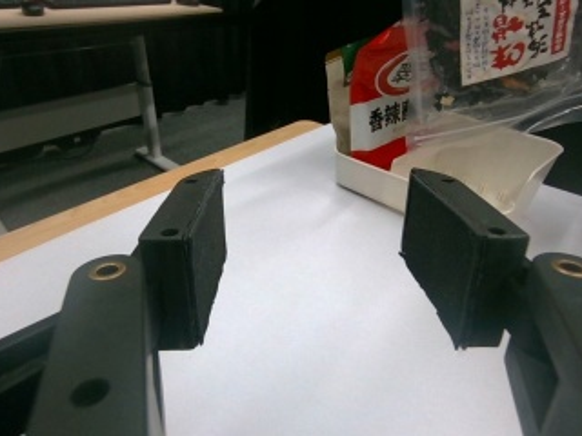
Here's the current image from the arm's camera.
1. closer one? the point at (x=168, y=128) / the red packet located at (x=379, y=109)
The red packet located at (x=379, y=109).
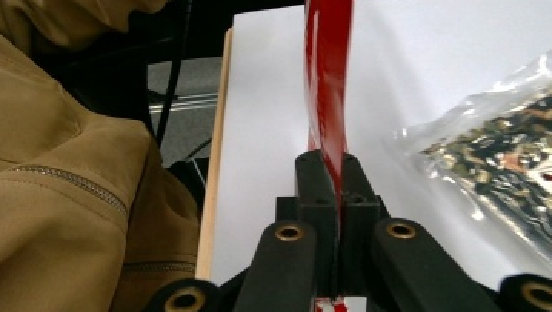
2. closer one? the point at (x=334, y=71) / the point at (x=69, y=148)
The point at (x=334, y=71).
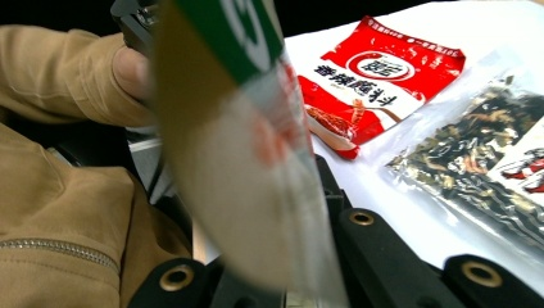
3. closer one? the point at (x=114, y=244) / the point at (x=18, y=50)
The point at (x=114, y=244).
